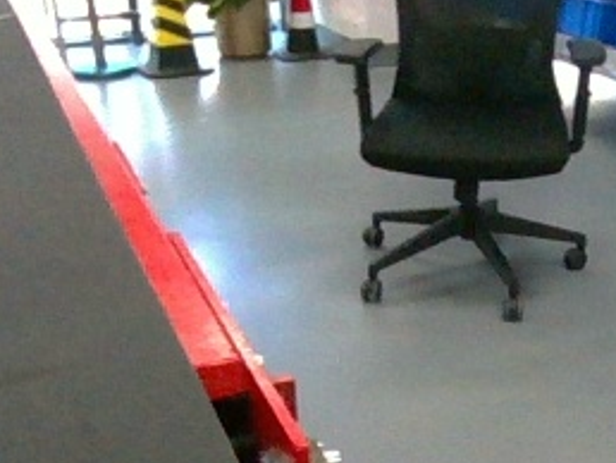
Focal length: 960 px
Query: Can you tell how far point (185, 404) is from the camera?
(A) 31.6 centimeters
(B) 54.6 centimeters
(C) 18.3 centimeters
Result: B
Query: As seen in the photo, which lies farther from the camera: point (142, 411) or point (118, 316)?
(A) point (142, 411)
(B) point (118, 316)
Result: B
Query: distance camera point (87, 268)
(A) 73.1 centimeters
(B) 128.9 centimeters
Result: A
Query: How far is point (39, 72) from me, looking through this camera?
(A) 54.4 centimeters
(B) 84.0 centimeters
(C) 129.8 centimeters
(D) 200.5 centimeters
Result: C
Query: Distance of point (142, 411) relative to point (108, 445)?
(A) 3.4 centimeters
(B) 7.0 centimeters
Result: A
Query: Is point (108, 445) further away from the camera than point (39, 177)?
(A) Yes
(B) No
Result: B
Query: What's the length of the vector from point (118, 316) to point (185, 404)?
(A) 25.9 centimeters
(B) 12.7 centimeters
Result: B
